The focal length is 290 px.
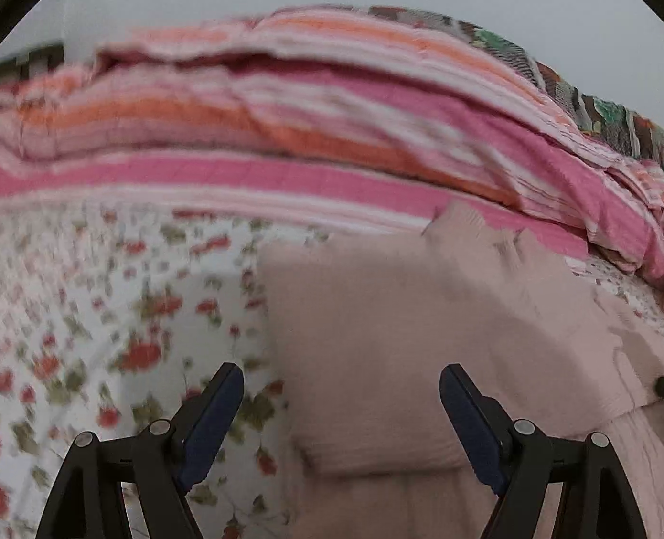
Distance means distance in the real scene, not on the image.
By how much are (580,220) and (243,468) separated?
0.454 m

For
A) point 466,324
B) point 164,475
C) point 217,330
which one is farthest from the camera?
point 466,324

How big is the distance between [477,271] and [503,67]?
0.298m

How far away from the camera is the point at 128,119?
269mm

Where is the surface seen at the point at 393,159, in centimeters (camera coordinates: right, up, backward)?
(6.5, 12.0, -29.8)

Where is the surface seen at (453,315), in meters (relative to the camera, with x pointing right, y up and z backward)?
(0.080, -0.030, -0.181)

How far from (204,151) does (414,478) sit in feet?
1.225

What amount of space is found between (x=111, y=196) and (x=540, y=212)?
515 mm

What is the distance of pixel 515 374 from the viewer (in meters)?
0.149

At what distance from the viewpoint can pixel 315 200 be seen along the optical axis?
272mm

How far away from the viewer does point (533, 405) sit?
0.428ft

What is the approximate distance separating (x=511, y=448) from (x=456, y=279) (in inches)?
6.56

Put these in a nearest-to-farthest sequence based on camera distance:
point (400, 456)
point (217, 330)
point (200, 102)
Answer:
1. point (400, 456)
2. point (217, 330)
3. point (200, 102)

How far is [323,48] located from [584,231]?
16.50 inches

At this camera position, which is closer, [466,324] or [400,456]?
[400,456]

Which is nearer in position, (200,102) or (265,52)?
(265,52)

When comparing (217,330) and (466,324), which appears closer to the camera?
(217,330)

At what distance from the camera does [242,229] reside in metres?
0.236

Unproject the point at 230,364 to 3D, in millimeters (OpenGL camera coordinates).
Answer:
(-39, -35, -102)

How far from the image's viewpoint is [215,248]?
0.211m

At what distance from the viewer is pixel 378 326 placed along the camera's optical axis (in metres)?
0.158

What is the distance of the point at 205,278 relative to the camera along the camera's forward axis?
7.21 inches

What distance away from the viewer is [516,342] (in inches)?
6.66
